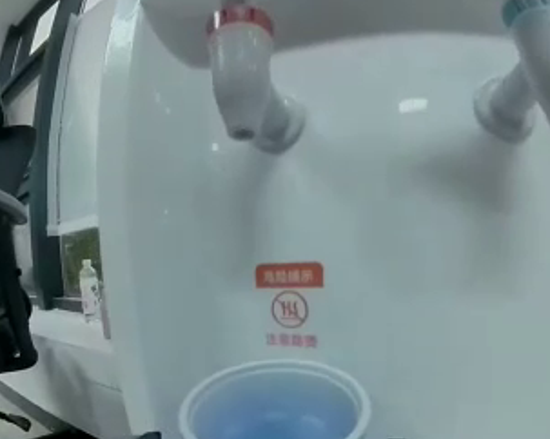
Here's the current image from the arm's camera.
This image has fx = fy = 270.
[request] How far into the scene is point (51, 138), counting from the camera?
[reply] The depth is 117.6cm.
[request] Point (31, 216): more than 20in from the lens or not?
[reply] Yes.
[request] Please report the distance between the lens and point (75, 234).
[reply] It's roughly 110.5cm from the lens.
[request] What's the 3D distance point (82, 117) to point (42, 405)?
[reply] ~119.7cm
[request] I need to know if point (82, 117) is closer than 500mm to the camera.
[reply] No.
